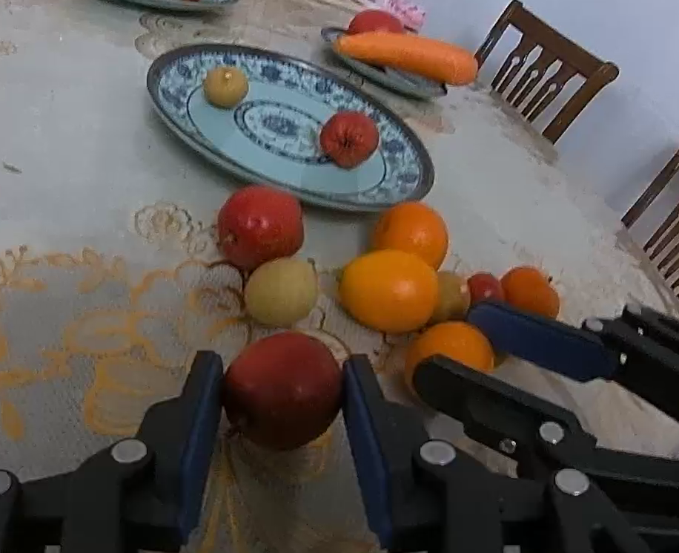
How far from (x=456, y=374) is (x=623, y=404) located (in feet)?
0.586

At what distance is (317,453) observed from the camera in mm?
134

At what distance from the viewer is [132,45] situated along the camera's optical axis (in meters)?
0.269

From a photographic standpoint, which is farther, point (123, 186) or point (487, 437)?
point (123, 186)

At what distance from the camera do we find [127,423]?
0.113 meters

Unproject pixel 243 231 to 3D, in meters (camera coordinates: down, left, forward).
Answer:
(-0.015, 0.033, 0.155)

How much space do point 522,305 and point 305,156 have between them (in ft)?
0.450

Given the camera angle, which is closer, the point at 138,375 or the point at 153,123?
the point at 138,375

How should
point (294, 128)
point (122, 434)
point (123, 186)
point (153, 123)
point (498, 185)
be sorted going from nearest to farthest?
point (122, 434) → point (123, 186) → point (153, 123) → point (294, 128) → point (498, 185)

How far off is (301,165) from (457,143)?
0.208 m

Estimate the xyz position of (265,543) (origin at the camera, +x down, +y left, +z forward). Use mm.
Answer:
(73, 18, 107)

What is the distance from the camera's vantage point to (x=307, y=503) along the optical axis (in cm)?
12.1

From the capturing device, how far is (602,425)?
20.6cm

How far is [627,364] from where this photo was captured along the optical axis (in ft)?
0.459

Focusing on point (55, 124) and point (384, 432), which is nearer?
point (384, 432)

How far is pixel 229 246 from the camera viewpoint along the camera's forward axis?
16.0cm

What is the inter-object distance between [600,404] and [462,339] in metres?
0.132

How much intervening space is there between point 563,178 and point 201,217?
0.463 meters

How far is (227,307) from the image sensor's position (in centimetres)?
15.6

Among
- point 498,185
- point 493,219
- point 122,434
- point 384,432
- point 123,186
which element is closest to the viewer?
point 384,432

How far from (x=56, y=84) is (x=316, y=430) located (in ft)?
0.749

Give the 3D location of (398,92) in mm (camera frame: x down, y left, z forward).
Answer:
(-180, -62, 421)

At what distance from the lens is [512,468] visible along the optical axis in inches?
6.40
